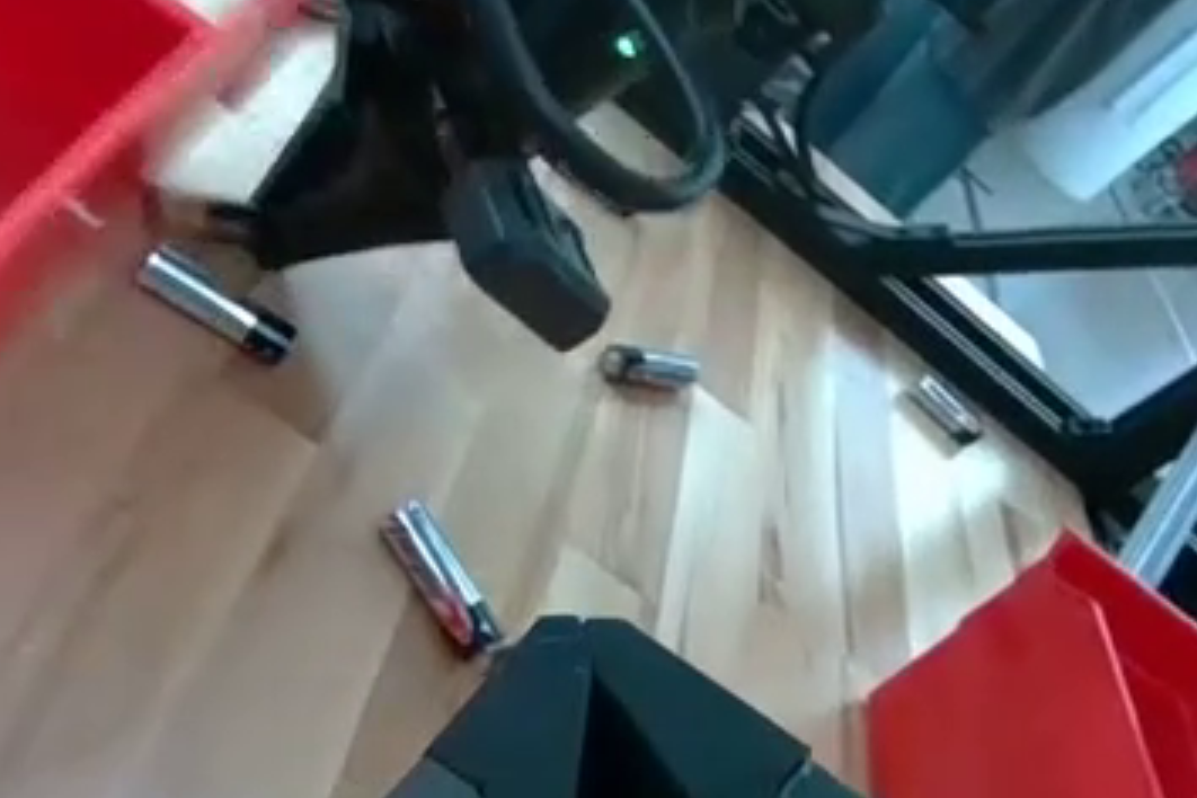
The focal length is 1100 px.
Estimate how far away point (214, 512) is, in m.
0.299
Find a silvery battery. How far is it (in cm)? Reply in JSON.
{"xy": [414, 539], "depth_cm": 32.3}
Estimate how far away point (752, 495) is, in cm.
47.1
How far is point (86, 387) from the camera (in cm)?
29.7
